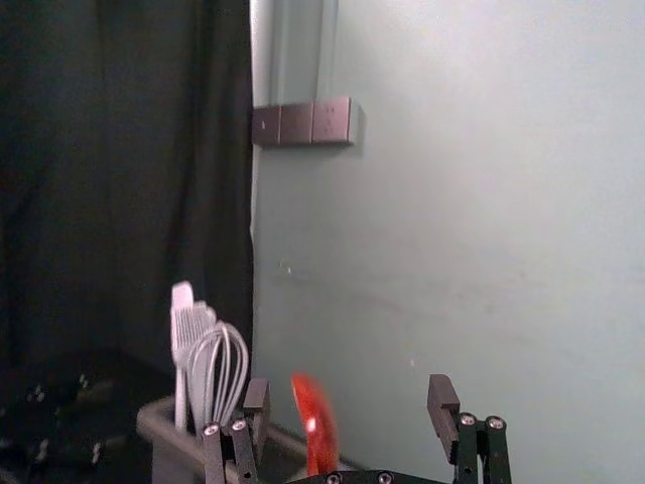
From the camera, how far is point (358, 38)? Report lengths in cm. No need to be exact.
Point (358, 38) has a depth from the camera of 82 centimetres.

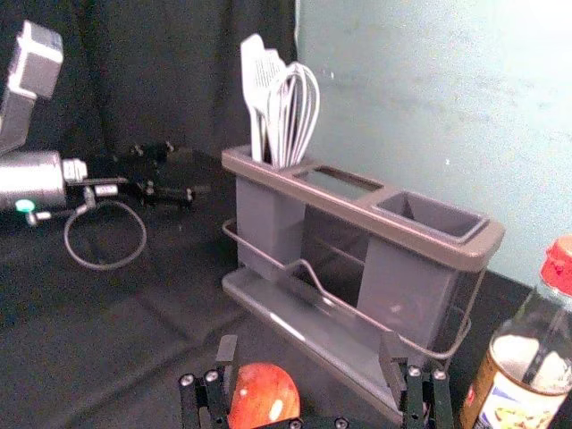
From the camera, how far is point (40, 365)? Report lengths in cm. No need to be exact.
Point (40, 365) has a depth from the camera of 31 centimetres.

